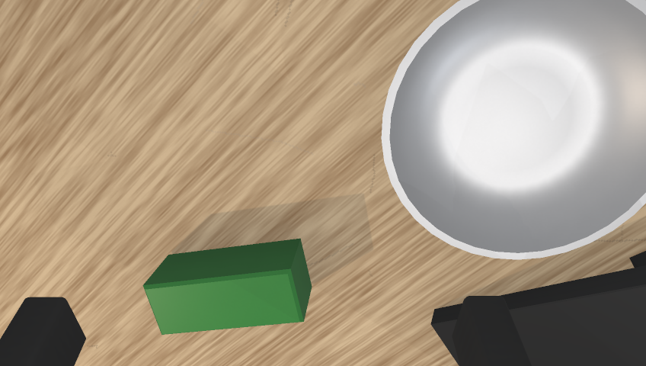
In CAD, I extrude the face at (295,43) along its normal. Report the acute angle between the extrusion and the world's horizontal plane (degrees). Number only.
90

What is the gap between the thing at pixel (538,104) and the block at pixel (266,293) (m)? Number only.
0.05

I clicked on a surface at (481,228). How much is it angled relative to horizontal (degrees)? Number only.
48

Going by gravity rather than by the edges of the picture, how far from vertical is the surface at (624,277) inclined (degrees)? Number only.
0

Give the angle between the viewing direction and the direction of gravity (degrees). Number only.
22

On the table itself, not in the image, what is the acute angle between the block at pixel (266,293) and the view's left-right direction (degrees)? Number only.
11

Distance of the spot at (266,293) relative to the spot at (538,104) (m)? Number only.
0.13

